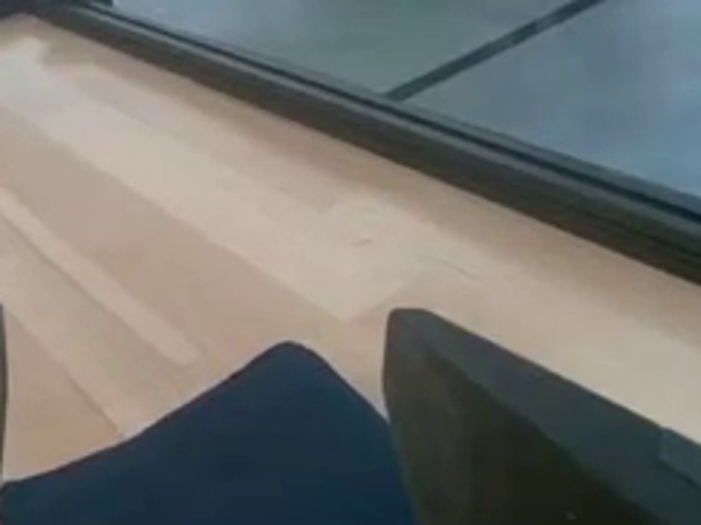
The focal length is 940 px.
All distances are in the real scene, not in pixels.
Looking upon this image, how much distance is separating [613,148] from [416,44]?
25.80 inches

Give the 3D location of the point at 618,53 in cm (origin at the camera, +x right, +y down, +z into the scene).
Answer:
(56.0, -45.7, 218.9)

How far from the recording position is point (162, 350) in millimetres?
344

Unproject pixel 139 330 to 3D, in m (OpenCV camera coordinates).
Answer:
(-0.081, 0.026, 0.355)

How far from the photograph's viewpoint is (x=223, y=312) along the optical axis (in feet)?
1.184

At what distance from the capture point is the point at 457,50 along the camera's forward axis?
227.5 centimetres

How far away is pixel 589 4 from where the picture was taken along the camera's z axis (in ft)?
8.048

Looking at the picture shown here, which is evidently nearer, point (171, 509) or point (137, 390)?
point (171, 509)

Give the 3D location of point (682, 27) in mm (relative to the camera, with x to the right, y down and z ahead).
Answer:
(712, -526, 2270)

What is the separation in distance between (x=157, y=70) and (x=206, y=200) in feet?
0.604

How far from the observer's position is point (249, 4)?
2695 millimetres

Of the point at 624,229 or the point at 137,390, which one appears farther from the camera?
the point at 624,229

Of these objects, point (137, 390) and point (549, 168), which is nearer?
point (137, 390)

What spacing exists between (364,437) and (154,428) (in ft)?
0.210

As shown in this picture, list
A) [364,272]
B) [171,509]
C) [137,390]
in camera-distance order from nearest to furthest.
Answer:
1. [171,509]
2. [137,390]
3. [364,272]

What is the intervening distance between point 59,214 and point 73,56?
0.233 metres

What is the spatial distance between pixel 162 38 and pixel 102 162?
14.9 cm

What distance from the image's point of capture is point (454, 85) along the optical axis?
214.3 cm

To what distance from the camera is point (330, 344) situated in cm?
34.1

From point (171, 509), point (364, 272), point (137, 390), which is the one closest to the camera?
point (171, 509)

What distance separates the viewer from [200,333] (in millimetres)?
351

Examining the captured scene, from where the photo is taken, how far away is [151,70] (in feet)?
1.913

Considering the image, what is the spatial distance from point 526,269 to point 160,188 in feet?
0.574
